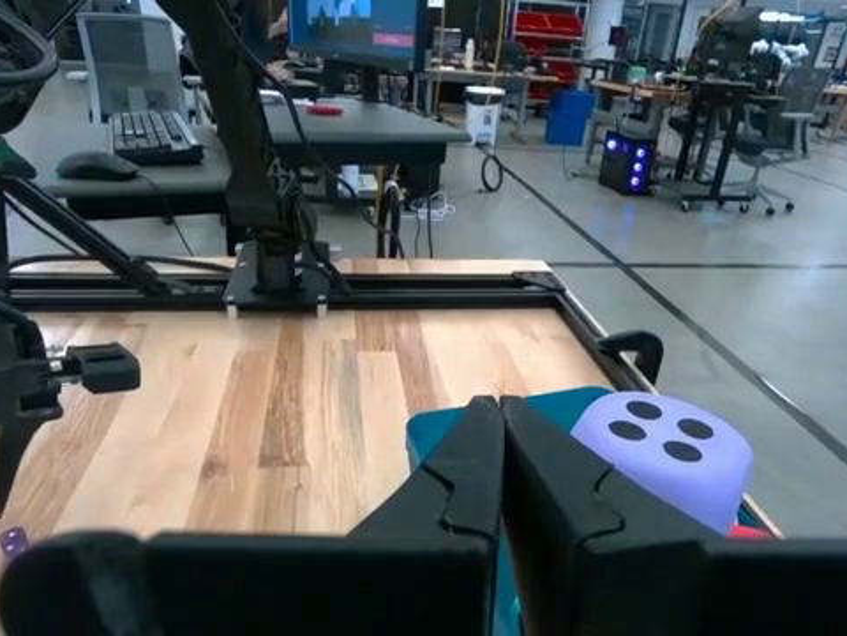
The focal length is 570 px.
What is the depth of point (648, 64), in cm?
488.5
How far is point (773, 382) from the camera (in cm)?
231.7
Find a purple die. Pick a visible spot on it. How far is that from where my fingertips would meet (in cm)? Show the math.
Where the fingertips would meet: pixel (499, 417), depth: about 10.9 cm
Purple die: pixel (673, 447), depth: about 26.7 cm
Ahead = object depth - fingertip depth = 26.7 - 10.9 = 15.8 cm
Right of the fingertips: about 9.6 cm
Down from the fingertips: about 4.1 cm
Straight-line distance = sqrt(ahead^2 + right^2 + down^2) = sqrt(15.8^2 + 9.6^2 + 4.1^2) = 18.9 cm
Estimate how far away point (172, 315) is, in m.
0.684
